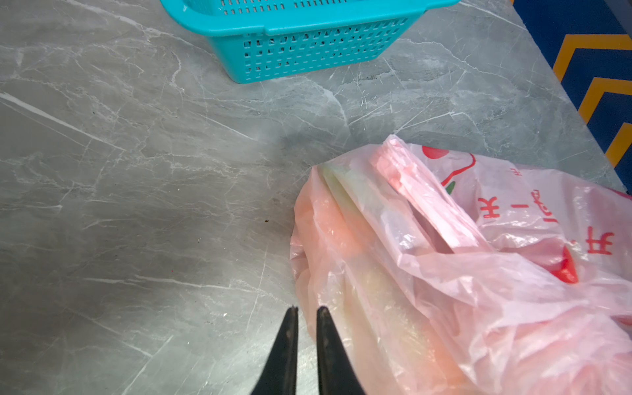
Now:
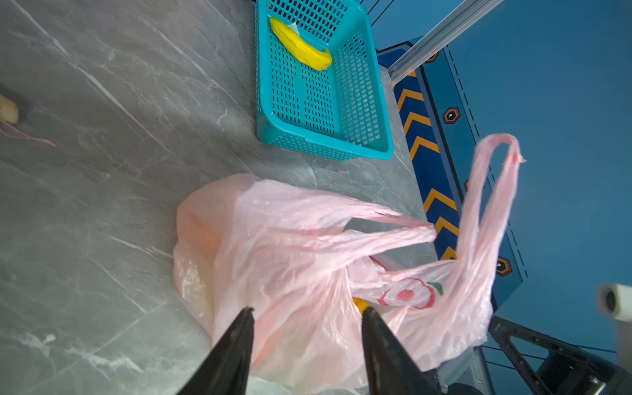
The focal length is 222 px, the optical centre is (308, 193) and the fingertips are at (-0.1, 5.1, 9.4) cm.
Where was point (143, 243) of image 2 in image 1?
[124, 274]
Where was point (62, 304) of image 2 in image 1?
[57, 368]
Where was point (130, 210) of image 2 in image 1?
[97, 239]
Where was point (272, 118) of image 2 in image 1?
[189, 20]
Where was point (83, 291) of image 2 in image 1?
[74, 349]
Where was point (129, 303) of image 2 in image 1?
[128, 350]
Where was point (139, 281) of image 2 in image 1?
[133, 321]
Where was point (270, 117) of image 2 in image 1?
[185, 20]
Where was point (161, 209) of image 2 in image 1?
[133, 225]
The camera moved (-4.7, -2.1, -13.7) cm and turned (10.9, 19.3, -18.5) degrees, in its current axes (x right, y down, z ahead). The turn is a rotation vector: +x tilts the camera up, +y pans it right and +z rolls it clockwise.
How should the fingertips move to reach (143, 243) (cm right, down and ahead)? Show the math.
Same point in image 1: (124, 274)
Lens distortion: small
Without the rotation = (124, 274) rotated by (-10.9, -19.3, 18.5) degrees = (-135, 262)
Disparity in x = -135 − 143 = -278 px
Pixels from centre = -135 − 308 = -443 px
Depth = (focal length × move right − pixels from centre × move ahead) / disparity = (222 × (-4.7) − (-443) × (-13.7)) / (-278) = (-1043.4 − 6069.1) / (-278) = -7112.5 / (-278) = 25.6 cm
Right of the camera ≈ -19.1 cm
Down from the camera ≈ 5.4 cm
From the fingertips = (right, down, depth) − fingertips = (-19.1, 5.4, 25.6) − (-0.1, 5.1, 9.4) = (-19.0, 0.3, 16.2) cm
Between the fingers? no
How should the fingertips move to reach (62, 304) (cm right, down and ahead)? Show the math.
Same point in image 1: (57, 368)
Lens distortion: small
Without the rotation = (57, 368) rotated by (-10.9, -19.3, 18.5) degrees = (-548, 452)
Disparity in x = -548 − 62 = -610 px
Pixels from centre = -548 − 308 = -856 px
Depth = (focal length × move right − pixels from centre × move ahead) / disparity = (222 × (-4.7) − (-856) × (-13.7)) / (-610) = (-1043.4 − 11727.2) / (-610) = -12770.6 / (-610) = 20.9 cm
Right of the camera ≈ -23.2 cm
Down from the camera ≈ 9.8 cm
From the fingertips = (right, down, depth) − fingertips = (-23.2, 9.8, 20.9) − (-0.1, 5.1, 9.4) = (-23.1, 4.7, 11.5) cm
Between the fingers? no
